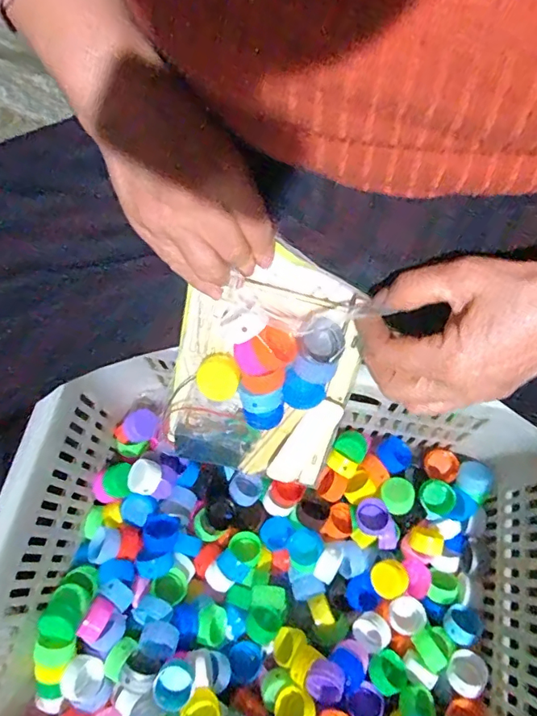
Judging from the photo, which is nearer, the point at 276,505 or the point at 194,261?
the point at 194,261

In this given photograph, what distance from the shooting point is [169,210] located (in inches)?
10.81

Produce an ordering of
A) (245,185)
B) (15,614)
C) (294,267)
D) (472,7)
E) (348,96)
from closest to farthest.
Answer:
(472,7) → (348,96) → (245,185) → (294,267) → (15,614)

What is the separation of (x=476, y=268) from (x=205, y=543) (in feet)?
1.185

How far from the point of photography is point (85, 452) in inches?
18.16

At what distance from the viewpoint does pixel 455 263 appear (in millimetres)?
276

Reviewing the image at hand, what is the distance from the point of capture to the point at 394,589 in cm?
46.4

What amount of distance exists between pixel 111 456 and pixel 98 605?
14.0 centimetres

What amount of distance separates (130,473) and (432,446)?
30.1 centimetres

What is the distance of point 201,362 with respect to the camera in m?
0.398

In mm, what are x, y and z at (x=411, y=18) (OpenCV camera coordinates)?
(48, -114, 168)

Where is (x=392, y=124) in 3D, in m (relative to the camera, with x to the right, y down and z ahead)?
(0.051, -0.097, 0.208)

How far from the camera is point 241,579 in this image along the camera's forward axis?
480 mm

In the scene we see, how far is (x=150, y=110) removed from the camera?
0.859ft

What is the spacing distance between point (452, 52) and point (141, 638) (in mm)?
463

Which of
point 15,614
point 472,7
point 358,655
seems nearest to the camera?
point 472,7

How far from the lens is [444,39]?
17.0cm

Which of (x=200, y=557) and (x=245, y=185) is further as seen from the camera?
(x=200, y=557)

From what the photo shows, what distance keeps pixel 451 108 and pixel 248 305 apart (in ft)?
0.662

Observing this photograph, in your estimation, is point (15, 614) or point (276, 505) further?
point (276, 505)

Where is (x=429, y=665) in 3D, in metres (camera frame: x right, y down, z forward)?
(0.142, 0.271, 0.442)

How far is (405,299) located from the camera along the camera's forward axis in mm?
293

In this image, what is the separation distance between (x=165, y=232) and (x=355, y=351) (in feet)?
0.531
